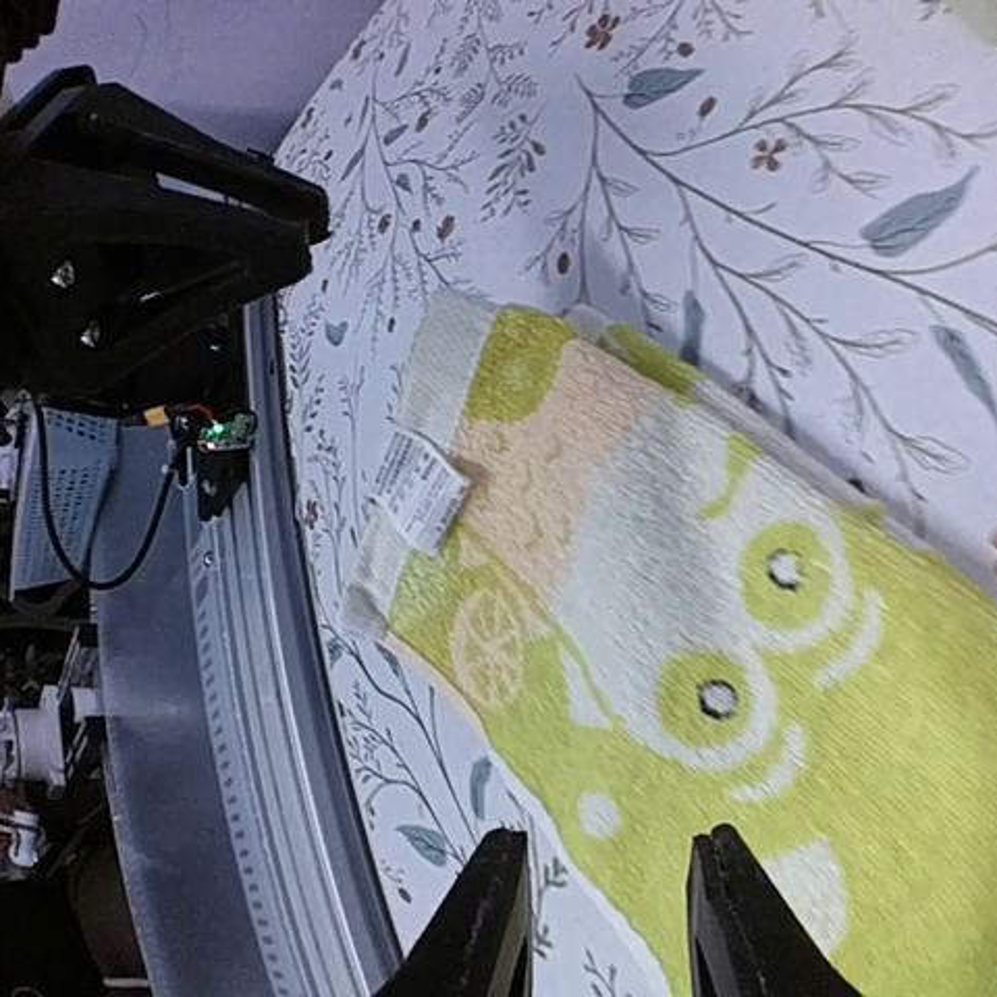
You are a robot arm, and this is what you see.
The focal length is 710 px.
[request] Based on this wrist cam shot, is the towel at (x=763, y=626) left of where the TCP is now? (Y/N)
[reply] N
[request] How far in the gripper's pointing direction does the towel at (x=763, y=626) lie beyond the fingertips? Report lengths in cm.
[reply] Approximately 6.6 cm.
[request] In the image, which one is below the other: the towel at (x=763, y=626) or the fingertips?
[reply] The fingertips.
